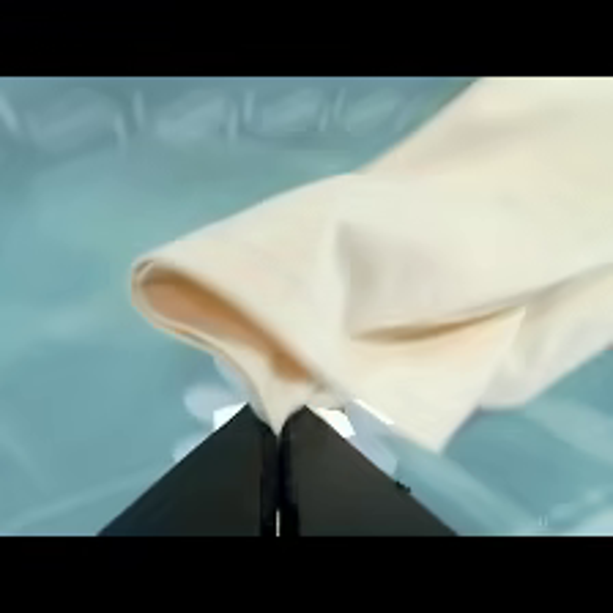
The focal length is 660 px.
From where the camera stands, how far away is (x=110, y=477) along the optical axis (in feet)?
0.784

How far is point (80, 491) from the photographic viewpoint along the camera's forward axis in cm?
23.5

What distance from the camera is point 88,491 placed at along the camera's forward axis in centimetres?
23.6

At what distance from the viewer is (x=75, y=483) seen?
0.233 m

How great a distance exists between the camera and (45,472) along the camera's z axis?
8.91 inches

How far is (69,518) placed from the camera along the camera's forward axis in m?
0.236

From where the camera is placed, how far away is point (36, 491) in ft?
0.744
